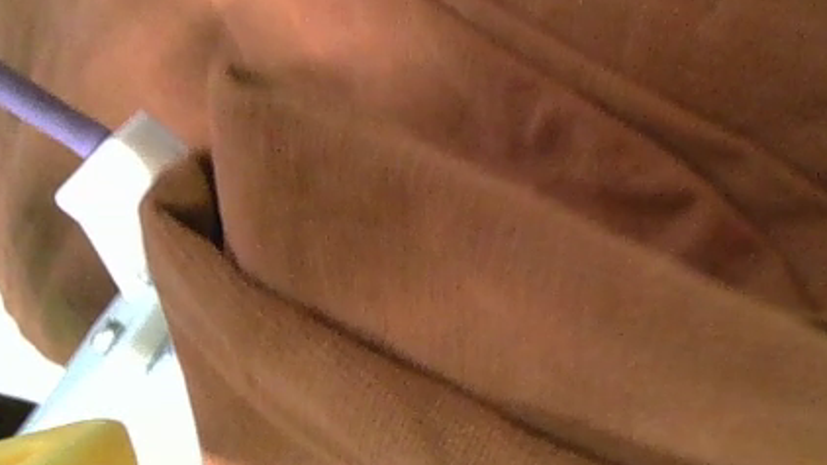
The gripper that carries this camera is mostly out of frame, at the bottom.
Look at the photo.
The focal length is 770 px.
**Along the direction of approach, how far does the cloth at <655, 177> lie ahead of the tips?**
Something like 46 mm.

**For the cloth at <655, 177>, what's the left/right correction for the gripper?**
Approximately 24 mm right.

